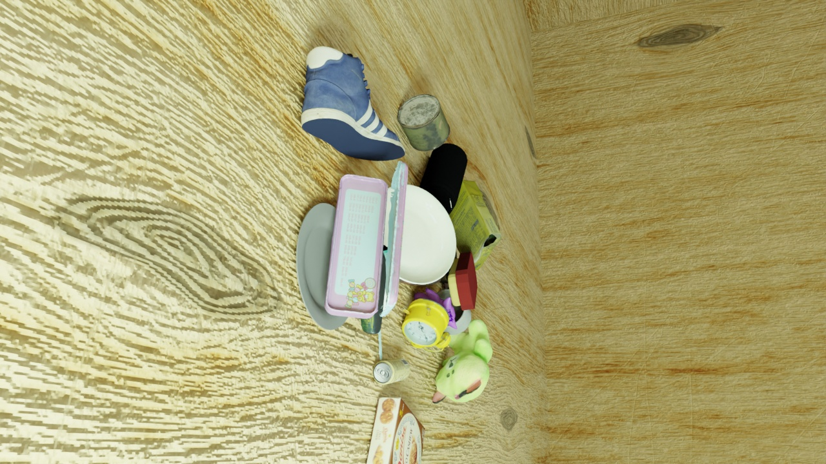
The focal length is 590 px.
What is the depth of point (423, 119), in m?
1.164
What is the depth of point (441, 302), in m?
1.137
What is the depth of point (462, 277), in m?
1.182
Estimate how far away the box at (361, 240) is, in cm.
80.7
